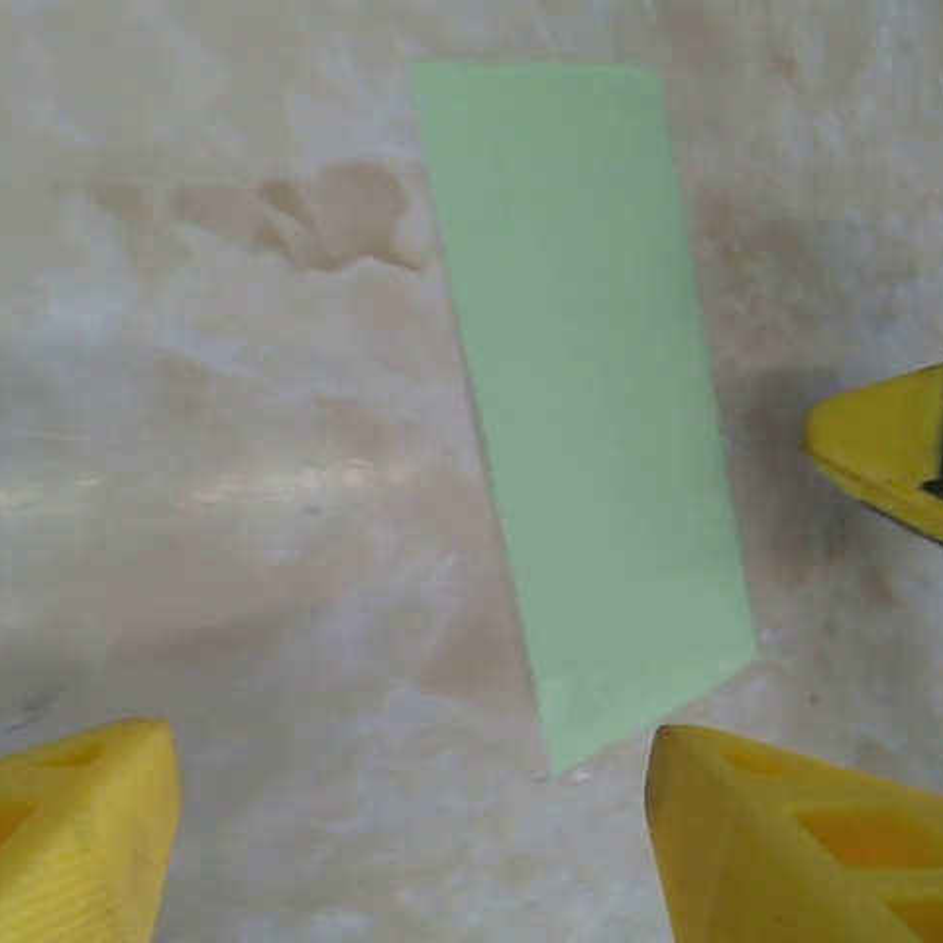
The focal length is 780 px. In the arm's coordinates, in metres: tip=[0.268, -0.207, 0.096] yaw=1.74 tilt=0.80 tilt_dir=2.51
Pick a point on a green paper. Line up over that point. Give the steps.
Green paper: pixel (562, 217)
Where the gripper would land: (179, 663)
Offset right in the picture: about 0.108 m
Offset up in the picture: about 0.120 m
Picture right, in the arm's axes = (cos(yaw), sin(yaw)) = (cos(1.74), sin(1.74)) = (-0.168, 0.986)
Picture up, in the arm's axes = (-sin(yaw), cos(yaw)) = (-0.986, -0.168)
Move = offset right * picture right + offset up * picture up = 0.108 * (-0.168, 0.986) + 0.120 * (-0.986, -0.168) = (-0.136, 0.086) m
Goal = tip + move = (0.268, -0.207) + (-0.136, 0.086) = (0.132, -0.121) m
Length of the move = sqrt((-0.136)^2 + 0.086^2) = 0.161 m
Lined up already (within 0.02 m)? 0.161 >= 0.02, so no
